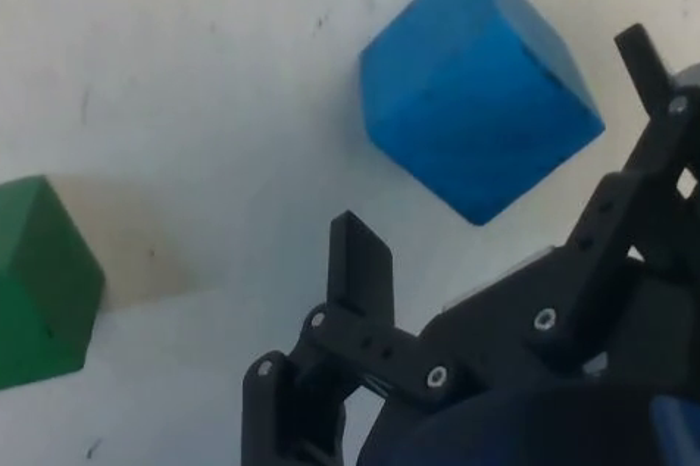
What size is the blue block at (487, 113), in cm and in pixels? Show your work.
True size ≈ 6.7 cm
Opposite edges: (398, 14), (544, 175)
Size in the image = √((544 − 398)² + (175 − 14)²) = 217 px
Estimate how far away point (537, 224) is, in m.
0.333
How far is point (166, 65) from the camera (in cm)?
28.5
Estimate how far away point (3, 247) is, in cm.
27.9
